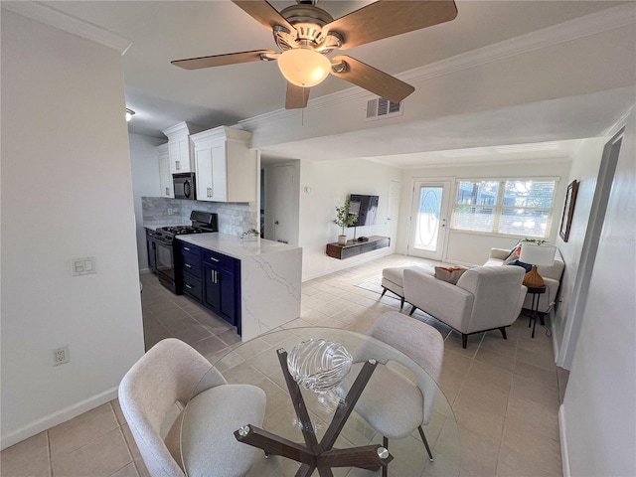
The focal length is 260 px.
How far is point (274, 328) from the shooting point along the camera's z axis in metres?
2.96

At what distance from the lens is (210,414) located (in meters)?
1.22

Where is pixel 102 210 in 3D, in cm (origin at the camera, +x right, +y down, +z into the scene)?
(-146, -19, 175)

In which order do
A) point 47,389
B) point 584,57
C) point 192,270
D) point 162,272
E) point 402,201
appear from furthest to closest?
point 402,201
point 162,272
point 192,270
point 47,389
point 584,57

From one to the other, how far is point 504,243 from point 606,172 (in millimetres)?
3808

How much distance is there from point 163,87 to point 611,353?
3.61 meters

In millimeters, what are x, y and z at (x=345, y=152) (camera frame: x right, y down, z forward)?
(358, -1125, 3379)

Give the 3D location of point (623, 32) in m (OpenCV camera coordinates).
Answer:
(1.52, -1.02, 1.28)

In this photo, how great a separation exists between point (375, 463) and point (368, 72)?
1.76m

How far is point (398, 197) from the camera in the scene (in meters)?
7.08

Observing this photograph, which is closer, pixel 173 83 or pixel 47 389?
pixel 47 389

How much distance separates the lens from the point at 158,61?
6.37ft

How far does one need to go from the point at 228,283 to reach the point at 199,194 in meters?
1.73

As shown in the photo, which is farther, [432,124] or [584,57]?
[432,124]

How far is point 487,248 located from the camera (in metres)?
5.83

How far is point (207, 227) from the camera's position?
421cm

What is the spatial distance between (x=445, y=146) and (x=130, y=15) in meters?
2.81

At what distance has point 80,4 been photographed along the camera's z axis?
1.40 m

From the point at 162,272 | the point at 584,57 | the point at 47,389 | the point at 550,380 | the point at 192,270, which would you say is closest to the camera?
the point at 584,57

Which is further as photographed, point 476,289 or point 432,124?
point 476,289

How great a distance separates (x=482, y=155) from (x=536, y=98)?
3998 millimetres

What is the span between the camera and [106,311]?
72.9 inches

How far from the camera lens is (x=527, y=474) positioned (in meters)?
1.48
